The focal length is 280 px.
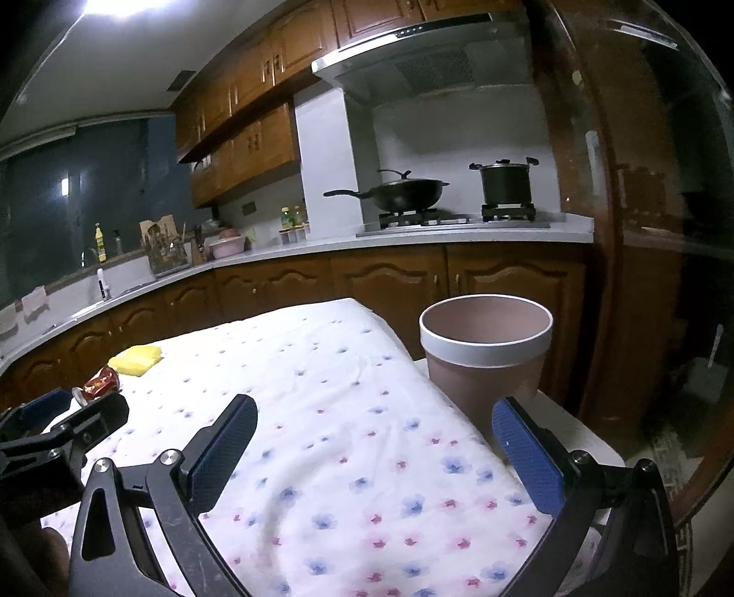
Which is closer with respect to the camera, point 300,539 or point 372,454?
point 300,539

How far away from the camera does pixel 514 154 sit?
106.3cm

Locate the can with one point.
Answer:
[99, 384]

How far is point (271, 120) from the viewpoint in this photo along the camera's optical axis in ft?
4.158

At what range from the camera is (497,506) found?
0.140m

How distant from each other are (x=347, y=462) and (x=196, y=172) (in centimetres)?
244.6

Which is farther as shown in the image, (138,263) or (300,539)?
(138,263)

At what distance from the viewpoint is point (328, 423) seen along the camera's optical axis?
258 mm

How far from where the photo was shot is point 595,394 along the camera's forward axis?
0.650m

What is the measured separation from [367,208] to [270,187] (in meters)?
0.955

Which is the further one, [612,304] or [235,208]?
[235,208]

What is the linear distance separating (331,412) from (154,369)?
16.10 inches

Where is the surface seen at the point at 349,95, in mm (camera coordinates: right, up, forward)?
(-120, 1113, 1117)

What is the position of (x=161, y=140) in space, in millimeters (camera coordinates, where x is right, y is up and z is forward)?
(-1779, 1459, 1519)

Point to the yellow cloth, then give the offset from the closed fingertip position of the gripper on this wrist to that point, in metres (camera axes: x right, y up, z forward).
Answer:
(136, 359), offset (-0.489, -0.057, 0.297)

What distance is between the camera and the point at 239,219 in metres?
2.052

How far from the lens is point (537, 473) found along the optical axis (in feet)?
0.219

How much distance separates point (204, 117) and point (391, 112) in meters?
1.320

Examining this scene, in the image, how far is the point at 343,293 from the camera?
3.629 ft
